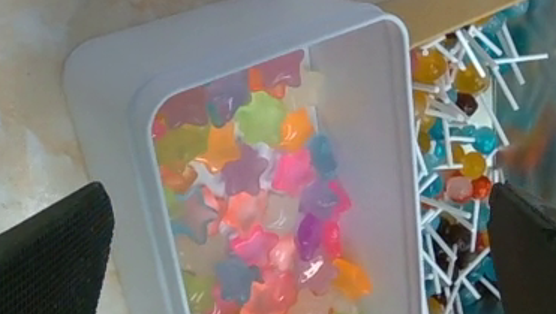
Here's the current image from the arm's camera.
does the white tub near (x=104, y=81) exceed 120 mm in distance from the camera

yes

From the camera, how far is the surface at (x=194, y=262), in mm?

about 248 mm

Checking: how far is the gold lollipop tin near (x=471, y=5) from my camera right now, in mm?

about 263 mm

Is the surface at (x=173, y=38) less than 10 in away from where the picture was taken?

yes

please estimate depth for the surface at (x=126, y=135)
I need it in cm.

about 17.6 cm

